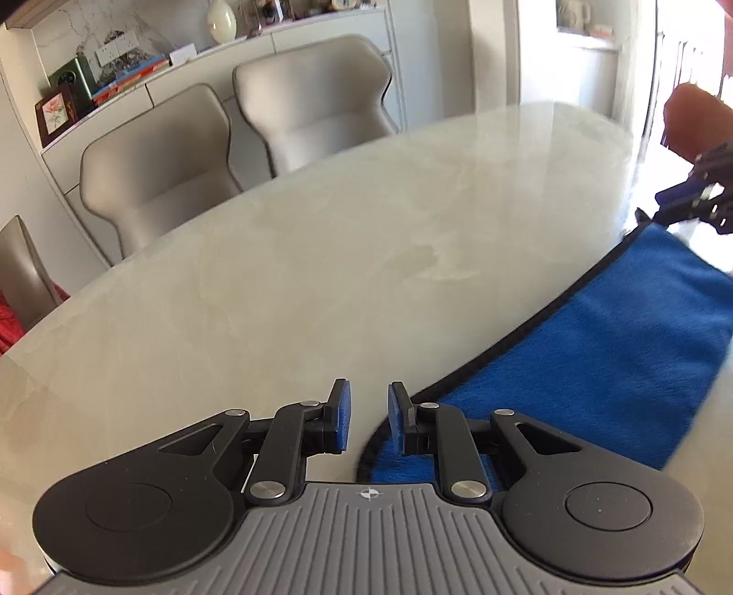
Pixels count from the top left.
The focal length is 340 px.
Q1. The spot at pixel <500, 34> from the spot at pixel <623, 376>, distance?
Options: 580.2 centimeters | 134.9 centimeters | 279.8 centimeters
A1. 134.9 centimeters

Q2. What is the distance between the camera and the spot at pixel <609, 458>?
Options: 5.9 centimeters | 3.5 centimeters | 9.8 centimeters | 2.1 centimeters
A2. 5.9 centimeters

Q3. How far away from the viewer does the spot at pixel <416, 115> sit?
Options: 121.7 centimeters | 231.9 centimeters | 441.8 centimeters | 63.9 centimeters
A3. 121.7 centimeters

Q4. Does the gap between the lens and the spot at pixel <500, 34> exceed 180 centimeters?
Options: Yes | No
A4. No

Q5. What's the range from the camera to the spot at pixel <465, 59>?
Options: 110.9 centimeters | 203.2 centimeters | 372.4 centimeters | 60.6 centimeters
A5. 110.9 centimeters

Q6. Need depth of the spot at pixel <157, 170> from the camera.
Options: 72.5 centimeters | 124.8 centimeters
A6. 72.5 centimeters

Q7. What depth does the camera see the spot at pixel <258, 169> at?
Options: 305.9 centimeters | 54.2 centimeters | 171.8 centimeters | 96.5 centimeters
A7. 96.5 centimeters

